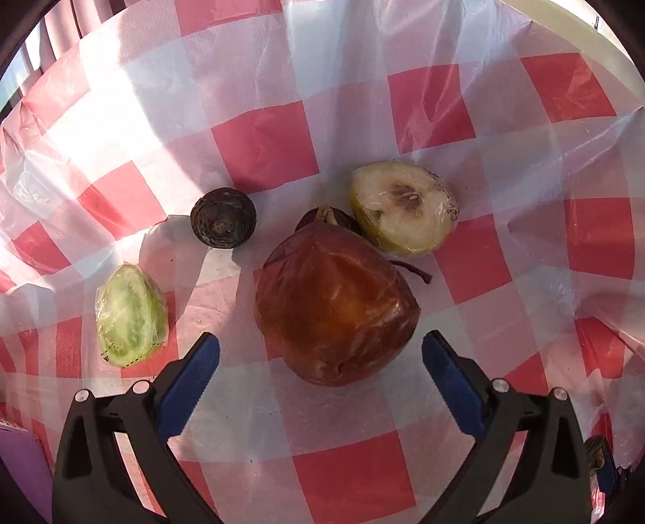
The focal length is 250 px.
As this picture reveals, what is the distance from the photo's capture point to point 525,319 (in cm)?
12.6

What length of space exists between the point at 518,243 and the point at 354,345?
0.147m

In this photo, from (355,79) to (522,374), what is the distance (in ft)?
0.671

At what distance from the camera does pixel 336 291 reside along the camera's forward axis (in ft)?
0.249

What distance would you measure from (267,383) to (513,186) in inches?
7.48

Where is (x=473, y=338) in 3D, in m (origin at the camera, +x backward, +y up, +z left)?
(-0.124, -0.044, -0.091)

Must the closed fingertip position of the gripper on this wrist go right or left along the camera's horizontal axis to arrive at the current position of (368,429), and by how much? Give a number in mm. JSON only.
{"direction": "right", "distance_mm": 24}

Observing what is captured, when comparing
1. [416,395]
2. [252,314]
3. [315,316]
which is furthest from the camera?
[252,314]

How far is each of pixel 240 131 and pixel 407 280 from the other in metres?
0.130

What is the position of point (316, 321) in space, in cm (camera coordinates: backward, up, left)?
(-7.8, -1.8, 0.2)

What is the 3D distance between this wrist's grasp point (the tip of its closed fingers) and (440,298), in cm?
7.4

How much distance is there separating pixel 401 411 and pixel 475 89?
199 mm

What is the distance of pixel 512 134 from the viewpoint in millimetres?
105

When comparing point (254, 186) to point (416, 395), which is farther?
point (254, 186)

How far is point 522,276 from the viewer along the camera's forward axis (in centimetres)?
13.7

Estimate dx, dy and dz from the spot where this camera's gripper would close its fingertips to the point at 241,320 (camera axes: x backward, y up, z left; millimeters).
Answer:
(-4, 3, 45)

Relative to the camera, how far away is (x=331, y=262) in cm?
7.9

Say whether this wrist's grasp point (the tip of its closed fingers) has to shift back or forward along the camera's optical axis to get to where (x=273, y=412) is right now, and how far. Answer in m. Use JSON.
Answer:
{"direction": "back", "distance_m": 0.019}

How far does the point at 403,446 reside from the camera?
0.100 m

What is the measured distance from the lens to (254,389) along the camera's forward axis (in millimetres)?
117

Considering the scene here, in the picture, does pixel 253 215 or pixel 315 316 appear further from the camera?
pixel 253 215

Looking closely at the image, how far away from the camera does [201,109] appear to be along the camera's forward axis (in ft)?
0.329

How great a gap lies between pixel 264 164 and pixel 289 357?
0.111 m

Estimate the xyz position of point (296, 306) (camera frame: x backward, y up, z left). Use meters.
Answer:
(-0.082, -0.013, 0.008)

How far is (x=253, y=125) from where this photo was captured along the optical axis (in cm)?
11.8

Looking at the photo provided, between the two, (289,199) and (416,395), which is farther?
(289,199)

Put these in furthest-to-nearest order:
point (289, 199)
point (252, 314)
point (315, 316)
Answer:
point (289, 199), point (252, 314), point (315, 316)
